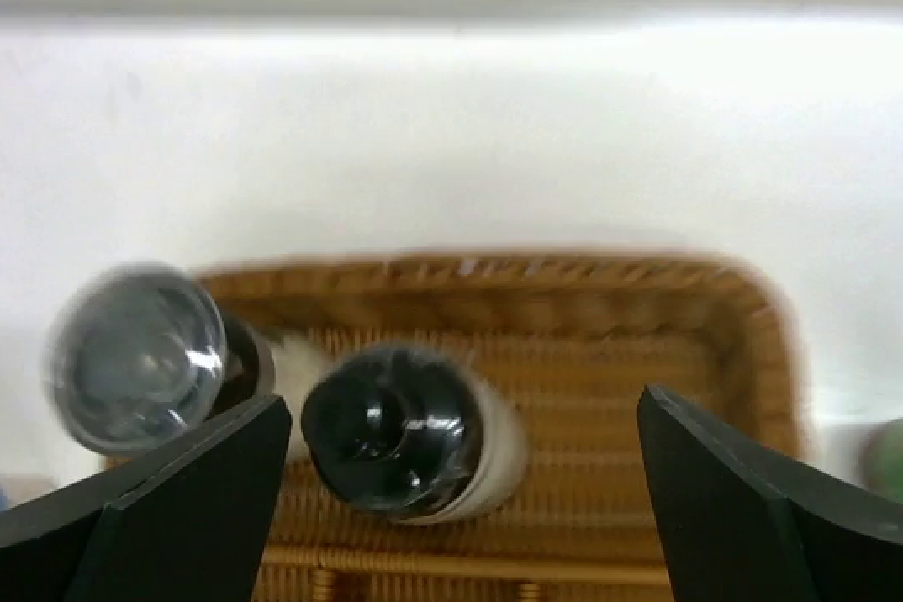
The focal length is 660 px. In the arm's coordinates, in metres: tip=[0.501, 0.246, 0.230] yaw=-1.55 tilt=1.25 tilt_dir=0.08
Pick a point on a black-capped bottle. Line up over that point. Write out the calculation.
Black-capped bottle: pixel (411, 439)
Going straight down, the gripper lands at: (535, 497)
Offset right in the image ≈ -0.027 m
Offset up in the image ≈ 0.005 m
Image right, in the arm's axes = (cos(yaw), sin(yaw)) = (cos(-1.55), sin(-1.55)) = (0.021, -1.000)
Image up, in the arm's axes = (-sin(yaw), cos(yaw)) = (1.000, 0.021)
Move = offset right × image right + offset up × image up = -0.027 × (0.021, -1.000) + 0.005 × (1.000, 0.021) = (0.004, 0.027) m
Goal = tip + move = (0.501, 0.246) + (0.004, 0.027) = (0.505, 0.273) m
Distance to move = √(0.004² + 0.027²) = 0.027 m
Lined up before the move (within 0.02 m)? 0.027 ≥ 0.02, so no
